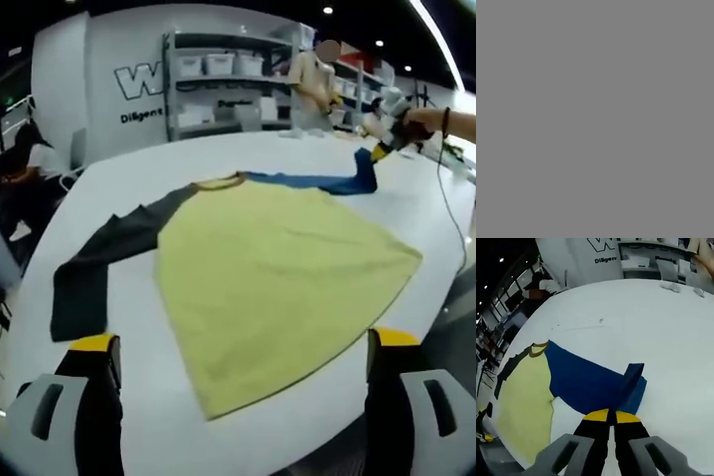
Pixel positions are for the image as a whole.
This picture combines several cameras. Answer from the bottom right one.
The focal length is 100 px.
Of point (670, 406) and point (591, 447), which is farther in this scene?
point (670, 406)

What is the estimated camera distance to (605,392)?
0.687 ft

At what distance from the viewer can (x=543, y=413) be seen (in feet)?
0.74

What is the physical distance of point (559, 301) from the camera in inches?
26.35

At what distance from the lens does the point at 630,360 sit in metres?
0.24

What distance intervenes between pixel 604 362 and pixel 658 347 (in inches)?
5.69

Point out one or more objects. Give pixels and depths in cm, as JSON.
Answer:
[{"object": "sleeve", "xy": [584, 384], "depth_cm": 23.4}]

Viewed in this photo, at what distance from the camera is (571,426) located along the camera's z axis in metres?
0.19

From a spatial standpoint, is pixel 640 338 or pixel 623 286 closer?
pixel 640 338

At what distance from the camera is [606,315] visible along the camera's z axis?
0.37m

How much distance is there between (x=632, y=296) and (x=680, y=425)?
522 mm

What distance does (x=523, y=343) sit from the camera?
490 millimetres

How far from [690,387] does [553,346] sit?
0.42 metres

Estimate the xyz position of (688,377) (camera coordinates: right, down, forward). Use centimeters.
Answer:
(20.7, 4.5, 16.3)

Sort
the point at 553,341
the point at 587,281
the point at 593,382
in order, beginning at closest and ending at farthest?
the point at 593,382, the point at 553,341, the point at 587,281

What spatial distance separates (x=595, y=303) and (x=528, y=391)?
46.0 cm

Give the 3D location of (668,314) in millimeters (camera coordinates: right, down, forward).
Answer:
(258, -161, 290)

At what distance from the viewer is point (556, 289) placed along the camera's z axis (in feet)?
5.27
